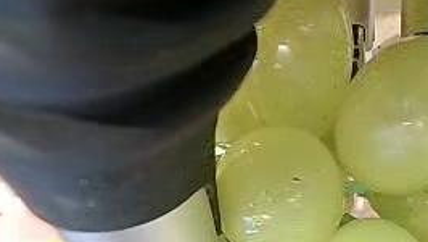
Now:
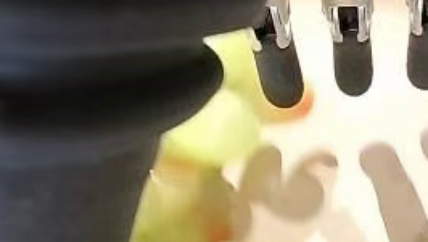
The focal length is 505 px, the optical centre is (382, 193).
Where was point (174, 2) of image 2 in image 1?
on the gripper
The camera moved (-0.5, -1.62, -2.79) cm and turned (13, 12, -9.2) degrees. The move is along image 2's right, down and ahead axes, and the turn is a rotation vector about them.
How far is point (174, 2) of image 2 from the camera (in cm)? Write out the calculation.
Match in image 1: it moves with the camera, so can't triangulate
Depth by eye ≈ 5.2 cm
